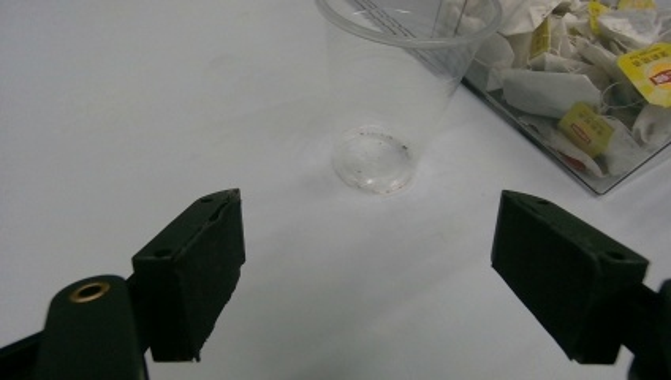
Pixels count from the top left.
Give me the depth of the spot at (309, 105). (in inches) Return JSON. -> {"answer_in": 9.1}
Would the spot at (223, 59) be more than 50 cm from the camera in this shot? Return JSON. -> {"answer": false}
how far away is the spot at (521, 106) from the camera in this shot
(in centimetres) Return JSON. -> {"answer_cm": 21.8}
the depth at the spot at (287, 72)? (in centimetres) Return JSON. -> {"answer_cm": 25.3}
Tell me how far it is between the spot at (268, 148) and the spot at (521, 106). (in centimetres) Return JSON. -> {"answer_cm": 16.2}
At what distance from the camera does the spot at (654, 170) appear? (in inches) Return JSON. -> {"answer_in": 8.4}
